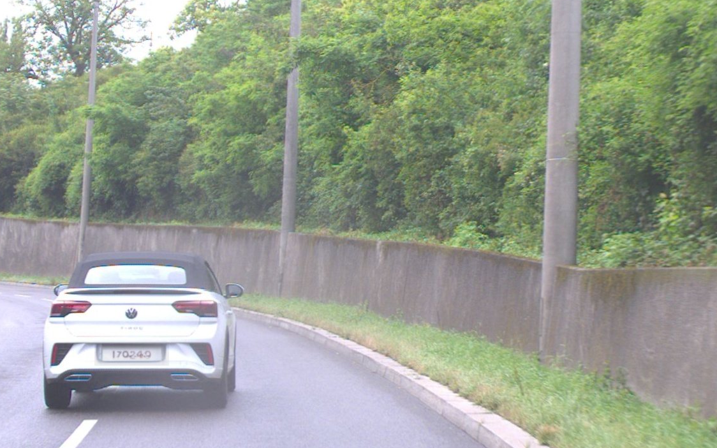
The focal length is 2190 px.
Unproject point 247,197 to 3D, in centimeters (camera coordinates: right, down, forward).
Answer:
(-378, -90, 7496)

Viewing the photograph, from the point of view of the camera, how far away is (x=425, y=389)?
23.9m

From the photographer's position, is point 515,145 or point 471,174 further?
point 471,174

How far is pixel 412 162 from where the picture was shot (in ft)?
156

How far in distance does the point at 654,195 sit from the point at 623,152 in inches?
32.7

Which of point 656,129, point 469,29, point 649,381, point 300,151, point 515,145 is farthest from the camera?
point 300,151

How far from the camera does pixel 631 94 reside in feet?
82.6

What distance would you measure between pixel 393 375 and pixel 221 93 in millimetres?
46813

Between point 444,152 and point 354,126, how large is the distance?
12681 mm

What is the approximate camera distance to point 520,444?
16.1 meters

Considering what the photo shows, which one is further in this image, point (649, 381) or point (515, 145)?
point (515, 145)

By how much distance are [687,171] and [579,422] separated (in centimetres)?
907

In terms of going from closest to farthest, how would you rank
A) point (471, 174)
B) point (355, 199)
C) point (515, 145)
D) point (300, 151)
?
point (515, 145)
point (471, 174)
point (355, 199)
point (300, 151)

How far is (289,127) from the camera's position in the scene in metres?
66.1

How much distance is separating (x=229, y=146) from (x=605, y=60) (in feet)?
152

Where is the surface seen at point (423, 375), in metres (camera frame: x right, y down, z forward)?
(0.73, 1.71, 24.86)

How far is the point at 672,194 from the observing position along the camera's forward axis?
2479cm

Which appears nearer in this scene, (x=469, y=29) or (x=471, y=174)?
(x=471, y=174)

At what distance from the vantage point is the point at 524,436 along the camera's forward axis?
16.3 metres

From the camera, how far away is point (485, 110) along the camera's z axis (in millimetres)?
42124

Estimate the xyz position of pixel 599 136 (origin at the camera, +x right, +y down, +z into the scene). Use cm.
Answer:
(270, -98, 2449)

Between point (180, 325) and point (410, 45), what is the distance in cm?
3566

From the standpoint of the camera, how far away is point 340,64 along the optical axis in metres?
55.1
